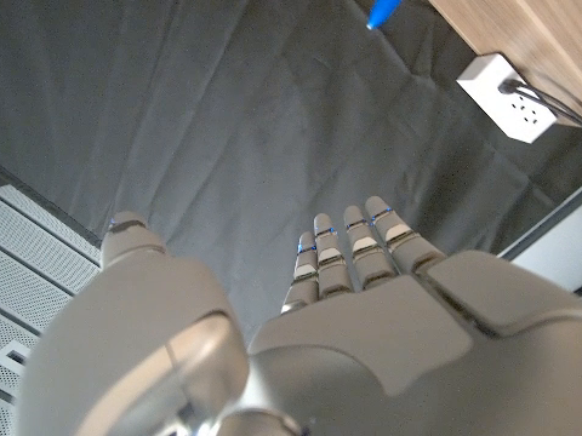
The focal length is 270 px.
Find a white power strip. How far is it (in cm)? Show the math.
Pixel: (508, 97)
Endpoints: (473, 61), (539, 135)
Span in pixels = √((539 − 473)² + (135 − 61)²) = 99 px
Physical span ≈ 15.2 cm
Depth = focal length × physical span ÷ span in pixels = 270 × 15.2 ÷ 99 = 41.5 cm
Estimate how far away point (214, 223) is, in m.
0.656
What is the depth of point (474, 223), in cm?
54.8
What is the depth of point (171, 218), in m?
0.672
